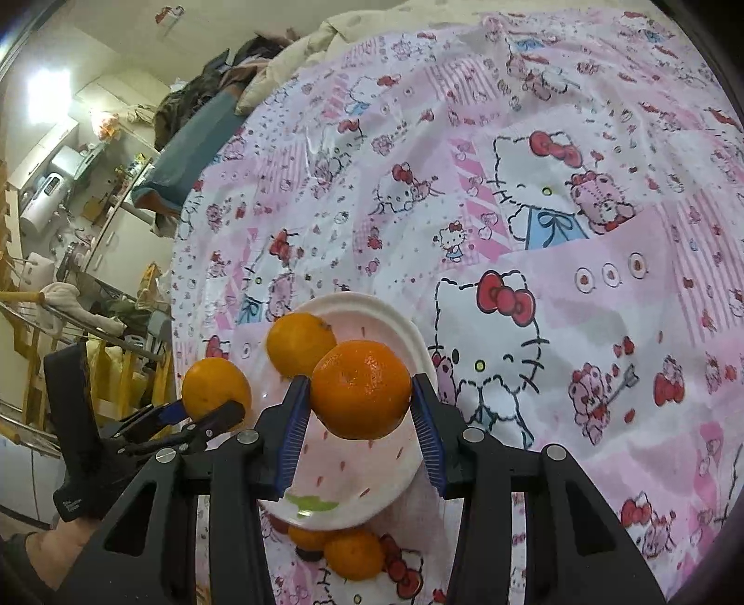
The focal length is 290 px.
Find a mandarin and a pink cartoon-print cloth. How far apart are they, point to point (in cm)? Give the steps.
Mandarin: at (360, 385), depth ~ 10.2 cm
Pink cartoon-print cloth: at (533, 183), depth ~ 19.1 cm
Gap in the image plane ~ 19.6 cm
Depth gap = 19.1 - 10.2 = 8.9 cm
Straight-line distance = sqrt(gap in the image plane**2 + depth gap**2) = sqrt(19.6**2 + 8.9**2) = 21.5 cm
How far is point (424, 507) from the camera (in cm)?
15.2
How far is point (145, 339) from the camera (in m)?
1.726
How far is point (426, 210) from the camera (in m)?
0.246
